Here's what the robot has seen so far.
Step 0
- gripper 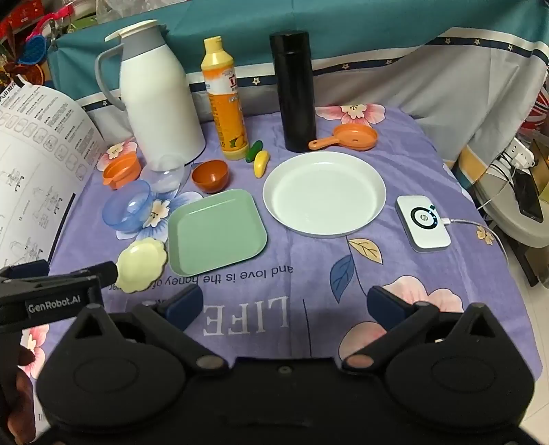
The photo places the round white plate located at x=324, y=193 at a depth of three hundred ninety-six millimetres.
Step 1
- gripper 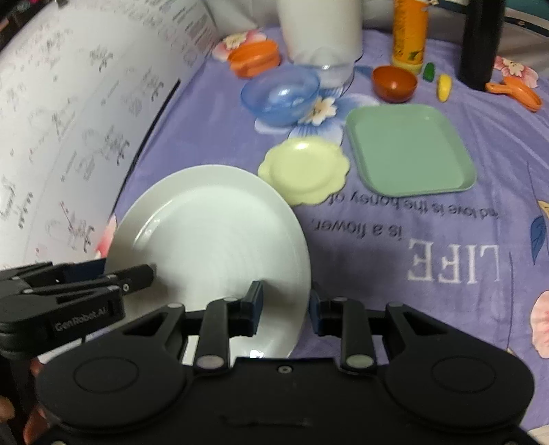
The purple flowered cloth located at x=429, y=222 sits two hundred twenty millimetres from the camera.
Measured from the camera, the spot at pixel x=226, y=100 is three hundred sixty-nine millimetres away.
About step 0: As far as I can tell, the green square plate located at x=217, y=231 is three hundred sixty-six millimetres from the camera.
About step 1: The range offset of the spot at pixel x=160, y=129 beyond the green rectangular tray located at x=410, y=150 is one hundred three millimetres.
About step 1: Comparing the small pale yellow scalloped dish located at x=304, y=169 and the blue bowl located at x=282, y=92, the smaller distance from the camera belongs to the small pale yellow scalloped dish.
